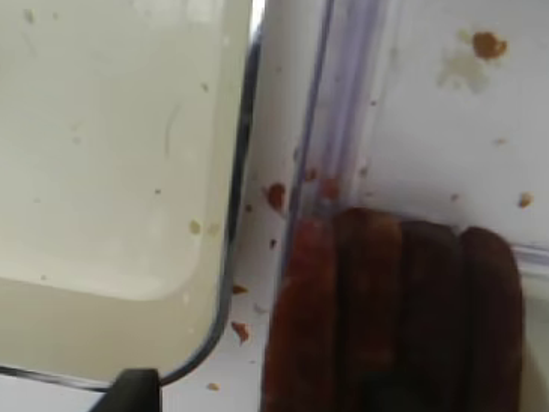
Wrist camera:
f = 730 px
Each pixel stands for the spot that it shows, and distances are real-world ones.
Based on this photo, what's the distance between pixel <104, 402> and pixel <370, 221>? 6.3 cm.
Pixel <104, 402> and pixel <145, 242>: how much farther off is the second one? 8.1 cm.
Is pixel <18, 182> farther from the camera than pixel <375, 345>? Yes.
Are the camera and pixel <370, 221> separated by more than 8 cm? Yes.
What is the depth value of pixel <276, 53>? 16.1 cm.
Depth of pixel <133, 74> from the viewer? 16.5 cm.
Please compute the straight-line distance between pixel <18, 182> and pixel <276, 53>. 7.1 cm.
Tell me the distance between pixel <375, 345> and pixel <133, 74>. 8.2 cm.
